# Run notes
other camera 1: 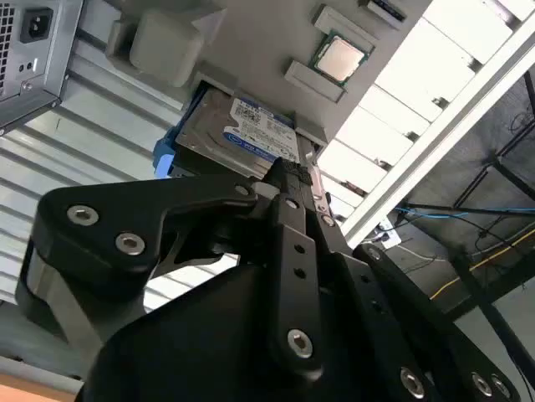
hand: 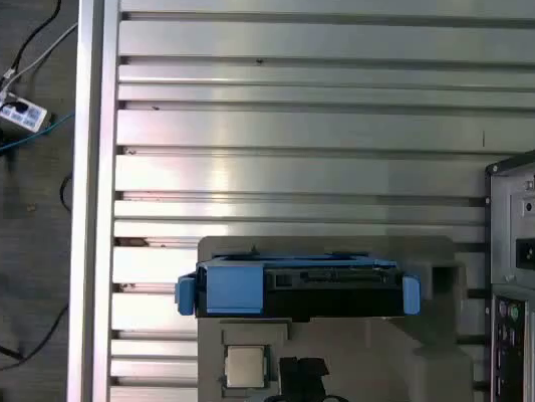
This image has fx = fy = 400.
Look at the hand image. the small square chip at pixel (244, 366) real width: 1.3 inches.
